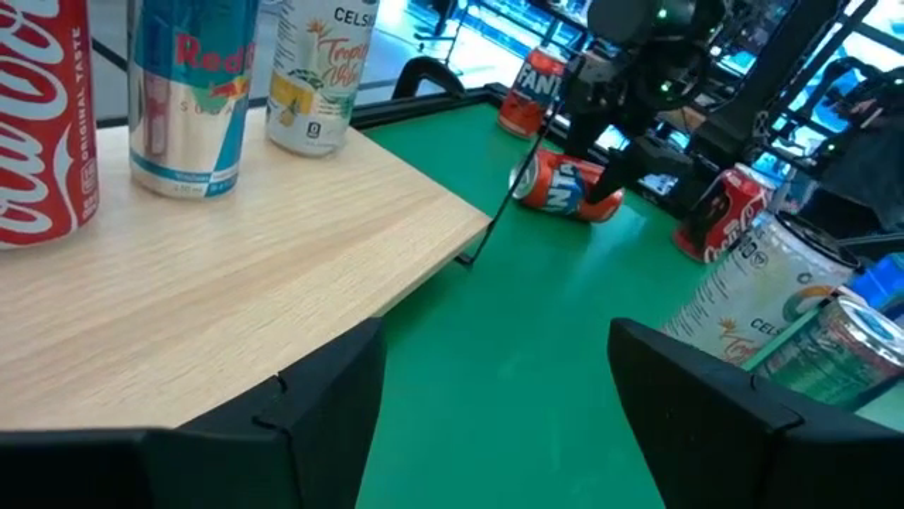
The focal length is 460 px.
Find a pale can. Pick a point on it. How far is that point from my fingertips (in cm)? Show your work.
Where the fingertips would meet: pixel (498, 339), depth ≈ 11.0 cm
Pale can: pixel (325, 30), depth ≈ 26.7 cm
Ahead = object depth - fingertip depth = 26.7 - 11.0 = 15.7 cm
Right of the fingertips ≈ -8.7 cm
Down from the fingertips ≈ -15.3 cm
Distance = √(ahead² + right² + down²) = √(15.7² + (-8.7)² + (-15.3)²) = 23.6 cm
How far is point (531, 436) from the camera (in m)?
0.285
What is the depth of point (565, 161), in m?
0.513
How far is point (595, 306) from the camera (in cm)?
43.3
